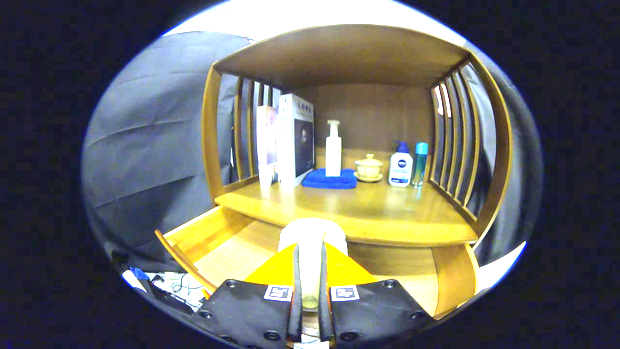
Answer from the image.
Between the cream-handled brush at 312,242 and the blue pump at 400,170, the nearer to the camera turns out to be the cream-handled brush.
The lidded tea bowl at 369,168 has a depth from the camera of 16.0 inches.
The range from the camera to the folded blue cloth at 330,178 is 15.4 inches.
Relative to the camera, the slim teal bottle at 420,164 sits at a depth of 14.1 inches.
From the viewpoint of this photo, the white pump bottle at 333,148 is 16.6 inches away.
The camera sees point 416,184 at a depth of 14.9 inches.
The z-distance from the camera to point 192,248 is 8.7 inches.
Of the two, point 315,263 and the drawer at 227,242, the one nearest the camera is point 315,263.
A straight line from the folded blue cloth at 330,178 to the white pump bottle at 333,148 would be 4.0 inches long.
